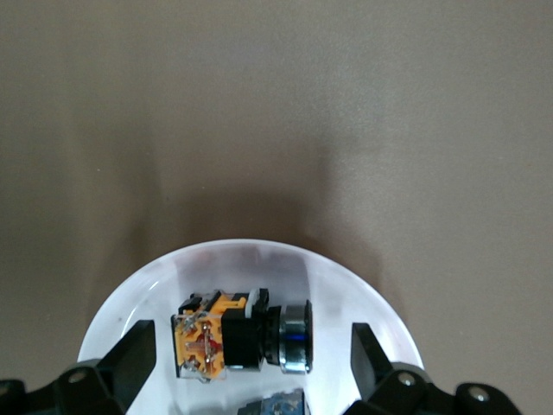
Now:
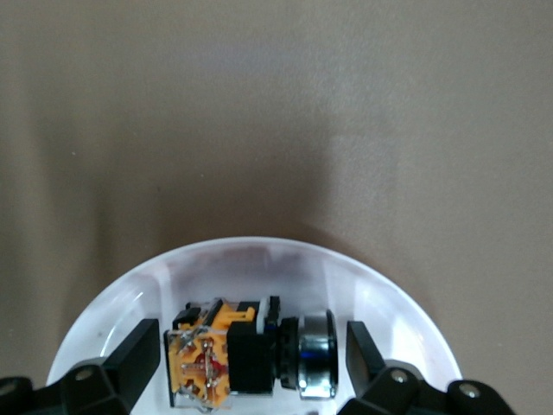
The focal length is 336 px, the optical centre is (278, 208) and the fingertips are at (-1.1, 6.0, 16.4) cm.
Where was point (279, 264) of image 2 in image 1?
[268, 262]
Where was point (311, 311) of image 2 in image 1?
[294, 301]
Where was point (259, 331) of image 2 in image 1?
[247, 316]
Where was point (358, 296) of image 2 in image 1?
[334, 290]
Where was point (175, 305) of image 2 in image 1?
[182, 294]
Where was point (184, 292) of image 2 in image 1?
[190, 284]
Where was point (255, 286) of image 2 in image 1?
[249, 280]
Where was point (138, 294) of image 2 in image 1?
[151, 286]
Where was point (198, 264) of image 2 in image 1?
[201, 261]
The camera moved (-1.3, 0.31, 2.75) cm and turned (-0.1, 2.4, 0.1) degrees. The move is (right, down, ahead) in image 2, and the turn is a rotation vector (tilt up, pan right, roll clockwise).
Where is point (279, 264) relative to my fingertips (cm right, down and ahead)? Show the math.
Match in image 1: (268, 262)
Lens distortion: small
Corrected for the turn = (268, 262) rotated by (0.1, -2.4, -0.1) degrees = (254, 262)
Disparity in x = 254 - 279 = -25 px
Pixels from centre = 254 - 278 = -24 px
Depth = (focal length * move right - pixels from centre * move ahead) / disparity = (336 * (-1.3) - (-24) * 2.75) / (-25) = (-436.8 - (-66)) / (-25) = -370.8 / (-25) = 14.8 cm
Right of the camera = (x - centre x) * depth / focal length = (279 - 278) * 14.8 / 336 = 0.0 cm
Down from the camera = (y - centre y) * depth / focal length = (264 - 208) * 14.8 / 336 = 2.5 cm
Offset = (right, down, depth) - fingertips = (0.0, 2.5, 14.8) - (-1.1, 6.0, 16.4) = (1.1, -3.5, -1.6) cm
Would the fingertips close on that exact spot? no
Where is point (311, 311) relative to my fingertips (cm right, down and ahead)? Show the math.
Match in image 1: (294, 301)
Lens distortion: small
Corrected for the turn = (294, 301) rotated by (0.1, -2.4, -0.1) degrees = (280, 300)
Disparity in x = 280 - 311 = -31 px
Pixels from centre = 280 - 278 = 2 px
Depth = (focal length * move right - pixels from centre * move ahead) / disparity = (336 * (-1.3) - 2 * 2.75) / (-31) = (-436.8 - 5.5) / (-31) = -442.3 / (-31) = 14.3 cm
Right of the camera = (x - centre x) * depth / focal length = (311 - 278) * 14.3 / 336 = 1.4 cm
Down from the camera = (y - centre y) * depth / focal length = (311 - 208) * 14.3 / 336 = 4.4 cm
Offset = (right, down, depth) - fingertips = (1.4, 4.4, 14.3) - (-1.1, 6.0, 16.4) = (2.5, -1.6, -2.1) cm
Would the fingertips close on that exact spot? maybe
